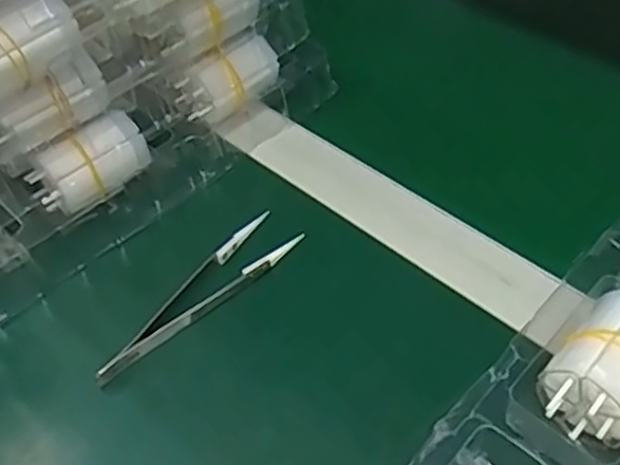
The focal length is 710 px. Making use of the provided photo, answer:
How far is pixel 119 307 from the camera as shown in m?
0.39

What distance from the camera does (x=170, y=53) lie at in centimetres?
40.3

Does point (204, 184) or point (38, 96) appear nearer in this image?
point (38, 96)

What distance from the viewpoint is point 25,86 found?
0.34m

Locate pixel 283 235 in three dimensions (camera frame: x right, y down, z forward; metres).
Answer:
(-0.014, 0.001, 0.379)

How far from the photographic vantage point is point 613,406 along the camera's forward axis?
10.80 inches

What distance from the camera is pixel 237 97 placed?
0.43 metres

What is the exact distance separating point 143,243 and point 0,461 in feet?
0.45

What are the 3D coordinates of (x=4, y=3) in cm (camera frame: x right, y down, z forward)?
(-13.9, -10.4, 32.0)

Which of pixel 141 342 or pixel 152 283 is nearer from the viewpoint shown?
pixel 141 342

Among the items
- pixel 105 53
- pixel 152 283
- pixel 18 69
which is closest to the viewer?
pixel 18 69

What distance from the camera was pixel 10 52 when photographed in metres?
0.32

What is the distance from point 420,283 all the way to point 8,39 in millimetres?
238

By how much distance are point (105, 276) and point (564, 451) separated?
24.5cm

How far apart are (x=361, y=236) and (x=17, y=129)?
18.7cm

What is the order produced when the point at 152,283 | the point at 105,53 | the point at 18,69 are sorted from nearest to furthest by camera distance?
the point at 18,69, the point at 105,53, the point at 152,283

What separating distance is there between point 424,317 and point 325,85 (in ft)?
0.52

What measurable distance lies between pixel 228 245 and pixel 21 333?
0.12 m

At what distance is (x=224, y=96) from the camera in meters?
0.43

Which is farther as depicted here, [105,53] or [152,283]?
[152,283]

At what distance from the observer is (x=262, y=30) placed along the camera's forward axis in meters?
0.43

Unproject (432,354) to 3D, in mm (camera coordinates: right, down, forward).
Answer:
(68, 68, 397)

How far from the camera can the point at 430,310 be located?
0.39 meters
